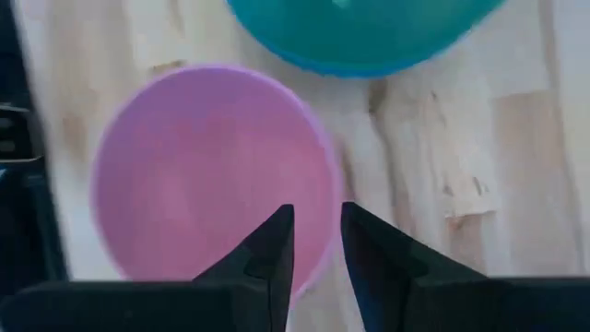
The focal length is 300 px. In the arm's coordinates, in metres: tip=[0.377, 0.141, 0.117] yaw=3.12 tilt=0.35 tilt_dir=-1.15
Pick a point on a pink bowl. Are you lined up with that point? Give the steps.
Pink bowl: at (207, 171)
Where the gripper would land: (334, 183)
Error right in the image ≈ -0.096 m
Error up in the image ≈ 0.010 m
Image right, in the arm's axes = (cos(yaw), sin(yaw)) = (cos(3.12), sin(3.12)) = (-1.000, 0.022)
Image up, in the arm's axes = (-sin(yaw), cos(yaw)) = (-0.022, -1.000)
Move = error right × image right + error up × image up = -0.096 × (-1.000, 0.022) + 0.010 × (-0.022, -1.000) = (0.096, -0.012) m
New position = tip + move = (0.377, 0.141) + (0.096, -0.012) = (0.473, 0.129) m
Distance to move = √(0.096² + (-0.012)²) = 0.097 m
Lined up (within 0.02 m)? 0.097 ≥ 0.02, so no
